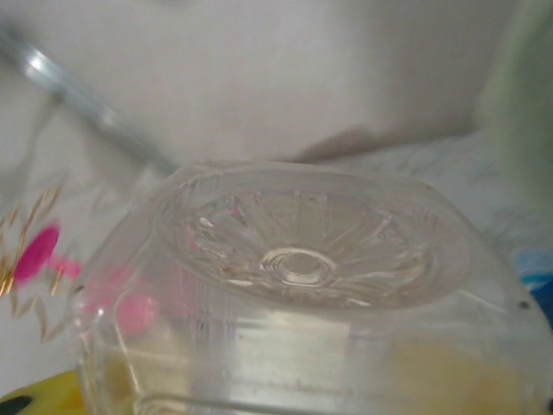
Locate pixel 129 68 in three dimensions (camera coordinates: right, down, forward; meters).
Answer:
(-0.244, -0.231, 0.648)

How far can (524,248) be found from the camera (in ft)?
1.401

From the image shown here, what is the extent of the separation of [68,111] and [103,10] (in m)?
0.255

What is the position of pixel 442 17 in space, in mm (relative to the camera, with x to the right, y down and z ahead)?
(190, -219, 439)

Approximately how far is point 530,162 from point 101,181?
0.757m

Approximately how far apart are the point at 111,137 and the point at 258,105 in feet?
1.127

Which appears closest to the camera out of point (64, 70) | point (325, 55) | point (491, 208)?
point (491, 208)

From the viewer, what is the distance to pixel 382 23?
0.464 metres

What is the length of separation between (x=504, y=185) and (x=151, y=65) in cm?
54.8

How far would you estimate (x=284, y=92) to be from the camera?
0.604 meters

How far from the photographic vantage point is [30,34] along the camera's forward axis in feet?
2.103

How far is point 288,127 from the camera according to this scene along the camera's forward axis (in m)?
0.677

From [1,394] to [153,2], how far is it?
2.071ft

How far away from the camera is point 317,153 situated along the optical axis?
2.353 ft

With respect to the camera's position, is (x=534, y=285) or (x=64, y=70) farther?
(x=64, y=70)

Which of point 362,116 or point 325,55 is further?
point 362,116

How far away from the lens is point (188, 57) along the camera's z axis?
0.591 meters

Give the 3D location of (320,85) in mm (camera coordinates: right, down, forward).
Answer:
(66, -181, 573)

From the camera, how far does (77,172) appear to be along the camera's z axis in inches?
29.12

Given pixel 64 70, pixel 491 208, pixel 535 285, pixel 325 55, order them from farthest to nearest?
pixel 64 70
pixel 325 55
pixel 491 208
pixel 535 285

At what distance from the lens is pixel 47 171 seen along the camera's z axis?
69.6cm

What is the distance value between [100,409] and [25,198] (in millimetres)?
724
